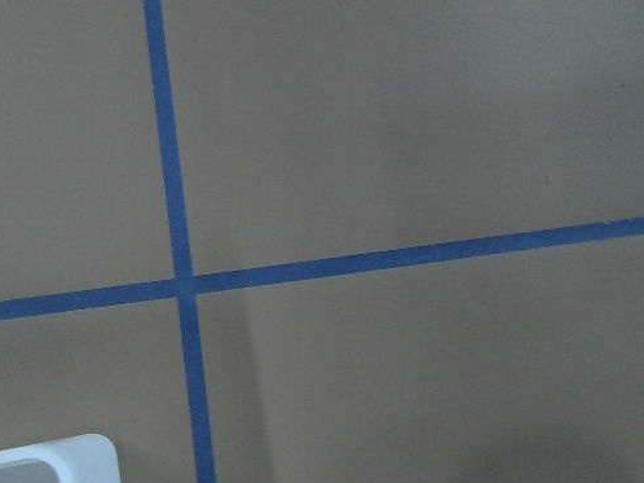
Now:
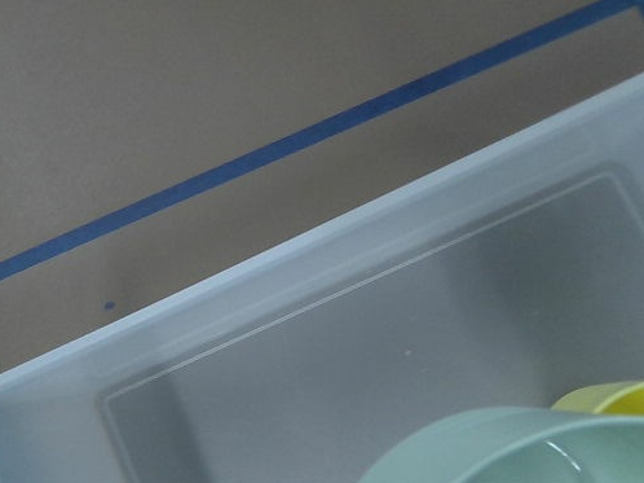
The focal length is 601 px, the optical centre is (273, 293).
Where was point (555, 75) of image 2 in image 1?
[81, 344]
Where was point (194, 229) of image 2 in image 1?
out of view
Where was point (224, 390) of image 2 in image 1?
out of view
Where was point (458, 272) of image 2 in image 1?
out of view
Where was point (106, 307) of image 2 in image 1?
out of view
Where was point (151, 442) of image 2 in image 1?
out of view
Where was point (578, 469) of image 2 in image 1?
out of view
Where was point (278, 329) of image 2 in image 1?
out of view
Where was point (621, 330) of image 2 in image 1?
out of view
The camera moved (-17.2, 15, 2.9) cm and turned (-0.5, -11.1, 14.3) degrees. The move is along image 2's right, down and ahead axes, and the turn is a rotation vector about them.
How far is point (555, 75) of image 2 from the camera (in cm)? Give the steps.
In image 1: (81, 344)
Lens distortion: small
Without the rotation = (81, 344) rotated by (0.5, 11.1, -14.3) degrees = (219, 367)
Disparity in x = 219 − 555 = -336 px
Pixels from centre = 219 − 273 = -54 px
Depth = (focal length × move right − pixels from centre × move ahead) ÷ disparity = (601 × (-17.2) − (-54) × 2.9) ÷ (-336) = (-10337.2 − (-156.6)) ÷ (-336) = -10180.6 ÷ (-336) = 30.3 cm
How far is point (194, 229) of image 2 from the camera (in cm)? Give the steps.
In image 1: out of view, so can't triangulate
Estimated depth ≈ 33.0 cm
